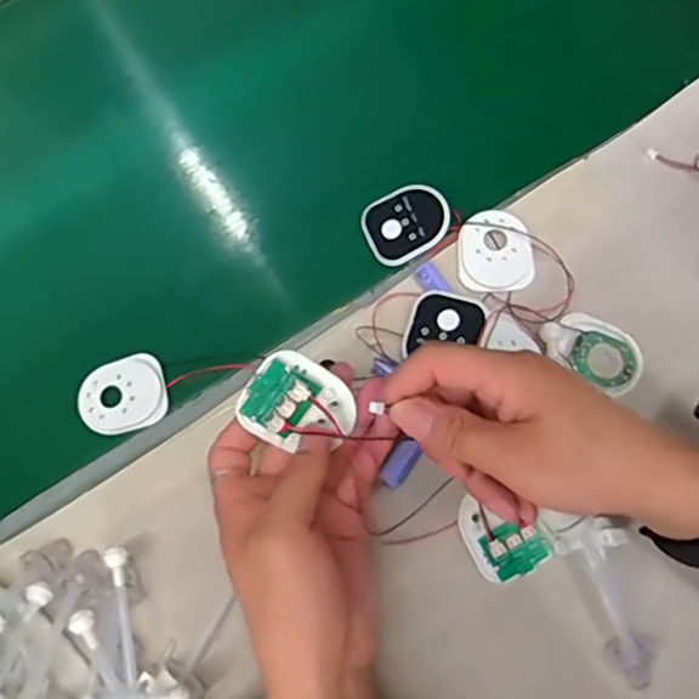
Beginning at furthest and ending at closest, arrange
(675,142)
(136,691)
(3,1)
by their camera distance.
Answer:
(3,1), (675,142), (136,691)

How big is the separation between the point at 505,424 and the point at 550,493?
0.04 meters

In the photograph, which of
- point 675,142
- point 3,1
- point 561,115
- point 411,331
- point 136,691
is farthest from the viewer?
point 561,115

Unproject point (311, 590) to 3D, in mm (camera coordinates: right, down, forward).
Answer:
(-17, 106, 297)

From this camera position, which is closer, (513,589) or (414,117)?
(513,589)

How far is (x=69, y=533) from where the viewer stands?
41.7 cm

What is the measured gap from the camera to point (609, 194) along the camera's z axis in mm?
468

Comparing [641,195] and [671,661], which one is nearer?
[671,661]

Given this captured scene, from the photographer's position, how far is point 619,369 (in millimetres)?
427

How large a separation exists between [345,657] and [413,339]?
19.4cm

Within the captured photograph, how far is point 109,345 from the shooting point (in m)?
0.65

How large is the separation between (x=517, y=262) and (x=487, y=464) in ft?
0.59

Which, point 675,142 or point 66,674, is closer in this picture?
point 66,674

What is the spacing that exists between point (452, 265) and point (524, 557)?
0.19 meters

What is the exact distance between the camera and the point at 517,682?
392 millimetres

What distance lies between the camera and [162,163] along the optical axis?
682 mm

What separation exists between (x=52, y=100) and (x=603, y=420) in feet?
1.83

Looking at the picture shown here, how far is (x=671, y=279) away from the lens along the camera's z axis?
0.45 m

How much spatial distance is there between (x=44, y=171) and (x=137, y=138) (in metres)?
0.09

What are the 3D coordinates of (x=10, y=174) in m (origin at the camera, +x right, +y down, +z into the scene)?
(-0.304, -0.157, 0.608)

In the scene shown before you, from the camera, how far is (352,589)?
0.33 meters

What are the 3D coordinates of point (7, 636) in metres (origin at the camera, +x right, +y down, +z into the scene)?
(-0.193, 0.162, 0.383)

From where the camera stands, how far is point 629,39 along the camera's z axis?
0.84 meters
